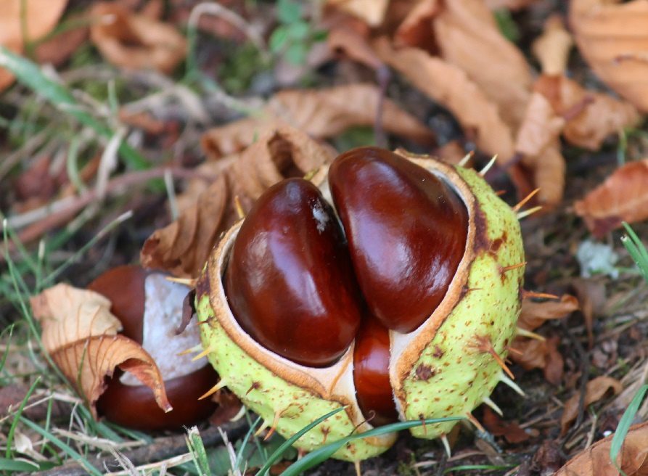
How far does the camera sit from the surface at column 159, row 350, in centimetres? Roughly is fine. Use a full sentence.

The surface at column 159, row 350 lies at roughly 20 cm from the camera.

Is the separation between the small chestnut on ground @ column 157, row 338 and the camera under 50 cm? Yes or no?

yes

I need to know if the shiny brown chestnut @ column 294, row 276 is closer than 23 cm to the camera. Yes or no?

yes

Need the closer of the horse chestnut @ column 402, row 281 and the surface at column 540, row 392 to the camera. Use a full sentence.

Of the surface at column 540, row 392 and the horse chestnut @ column 402, row 281, the one nearer the lens is the horse chestnut @ column 402, row 281.

depth from camera for the surface at column 243, row 297
Give it in centimetres. Roughly is fine. Use a full sentence.

In camera coordinates, the surface at column 243, row 297 has a depth of 18 cm.

